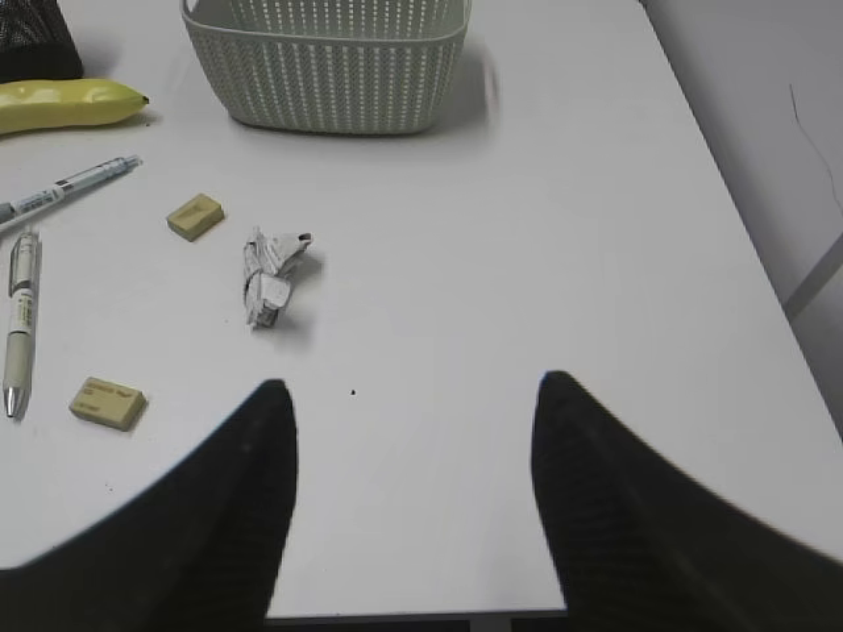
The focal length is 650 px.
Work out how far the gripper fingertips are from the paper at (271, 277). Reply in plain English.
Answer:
The paper at (271, 277) is 284 mm away.
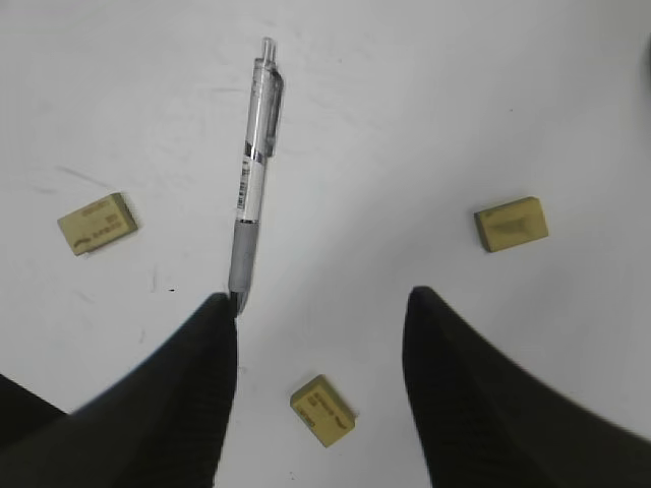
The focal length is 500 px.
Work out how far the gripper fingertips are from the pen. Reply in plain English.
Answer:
The pen is 156 mm away.
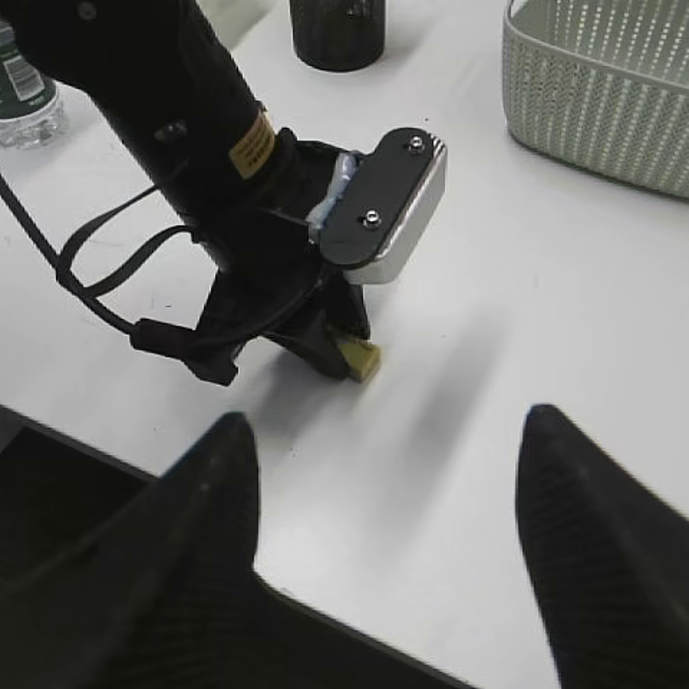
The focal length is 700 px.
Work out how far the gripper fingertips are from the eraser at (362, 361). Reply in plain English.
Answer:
The eraser at (362, 361) is 263 mm away.
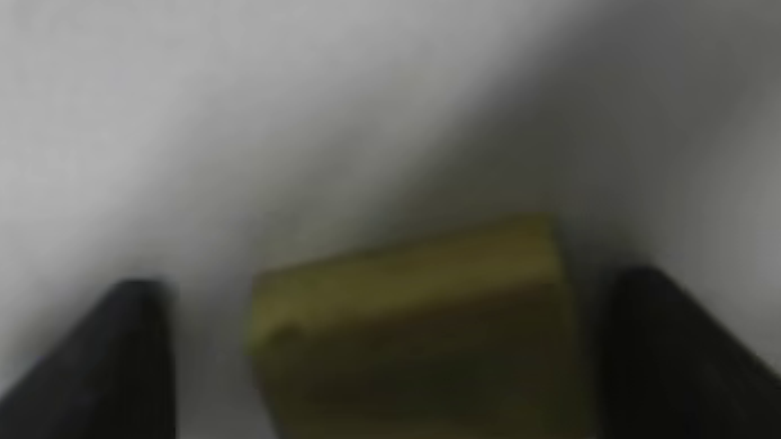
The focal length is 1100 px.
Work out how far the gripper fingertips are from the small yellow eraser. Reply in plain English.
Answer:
The small yellow eraser is 15 mm away.
